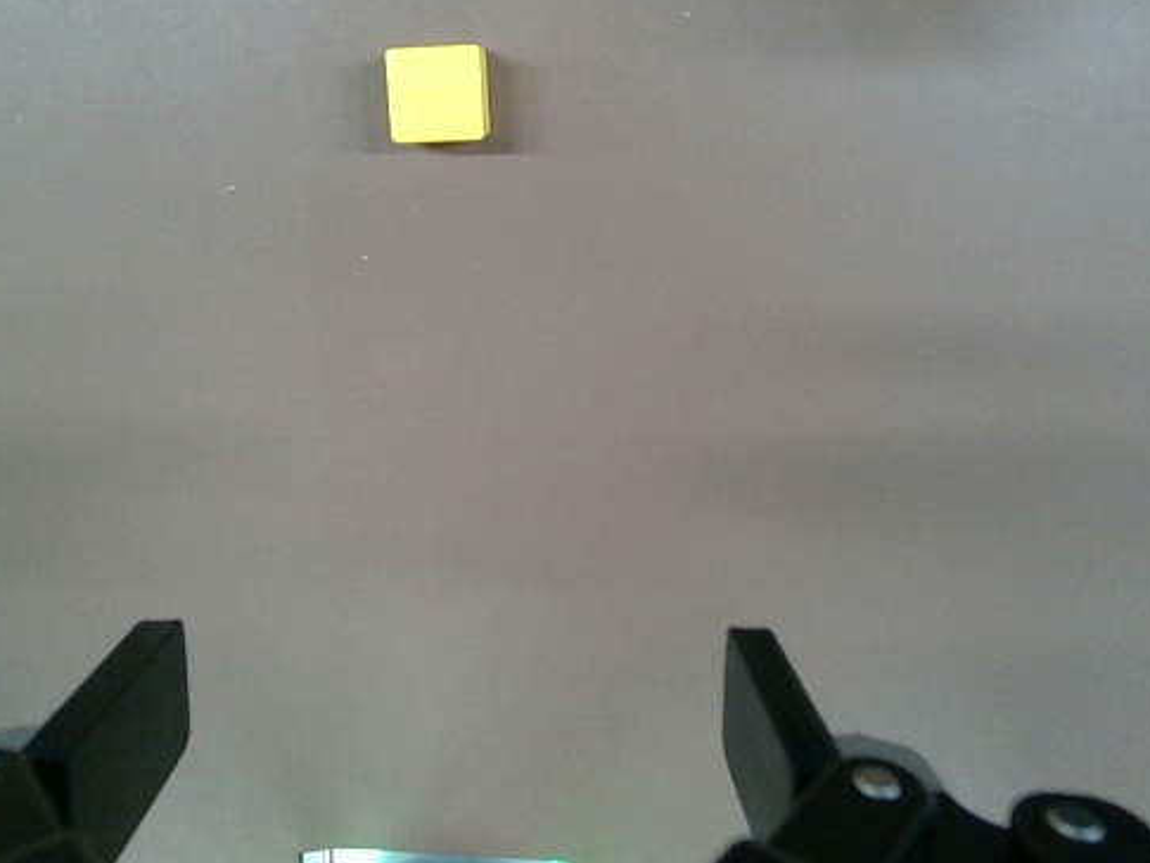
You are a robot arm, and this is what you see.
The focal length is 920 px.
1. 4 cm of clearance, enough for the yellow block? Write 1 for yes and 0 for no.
0
